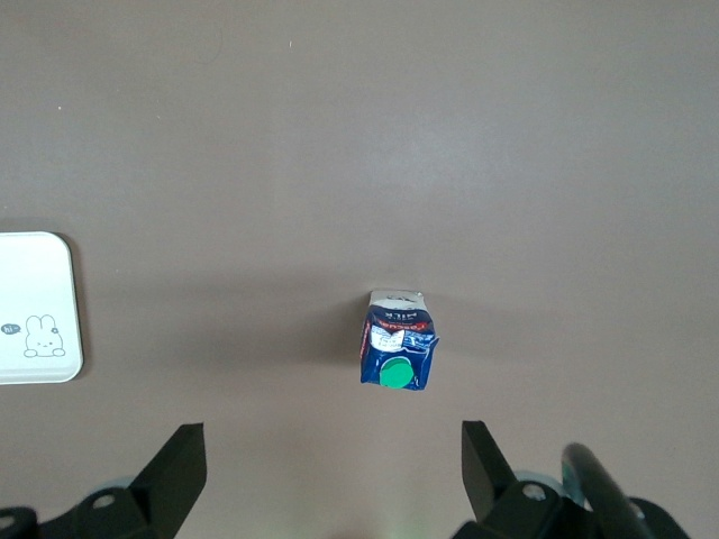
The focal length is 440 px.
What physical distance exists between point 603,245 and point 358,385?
1.336ft

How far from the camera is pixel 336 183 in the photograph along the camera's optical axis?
1.980 feet

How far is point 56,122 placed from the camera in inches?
23.29

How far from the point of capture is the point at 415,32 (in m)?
0.574

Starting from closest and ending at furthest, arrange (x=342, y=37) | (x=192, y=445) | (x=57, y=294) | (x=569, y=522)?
(x=569, y=522) → (x=192, y=445) → (x=342, y=37) → (x=57, y=294)

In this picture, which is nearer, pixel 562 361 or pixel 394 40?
pixel 394 40

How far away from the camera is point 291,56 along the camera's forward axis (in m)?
0.579

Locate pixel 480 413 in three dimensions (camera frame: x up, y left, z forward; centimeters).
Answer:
(-21.5, -17.8, 65.3)

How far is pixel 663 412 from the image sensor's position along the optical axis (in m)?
0.653

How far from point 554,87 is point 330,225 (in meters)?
0.357

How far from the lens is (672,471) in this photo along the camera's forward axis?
667 mm

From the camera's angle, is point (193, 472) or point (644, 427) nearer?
point (193, 472)

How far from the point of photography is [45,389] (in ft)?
2.124

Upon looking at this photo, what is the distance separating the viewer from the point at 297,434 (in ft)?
2.158

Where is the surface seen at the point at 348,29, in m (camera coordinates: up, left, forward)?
(0.321, 0.018, 0.574)

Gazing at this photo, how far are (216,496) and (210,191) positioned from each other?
46.9cm

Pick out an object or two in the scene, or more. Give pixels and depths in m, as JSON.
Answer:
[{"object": "milk", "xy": [396, 353], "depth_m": 0.429}, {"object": "tray", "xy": [35, 302], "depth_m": 0.622}]

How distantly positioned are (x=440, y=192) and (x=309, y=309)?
0.818 ft
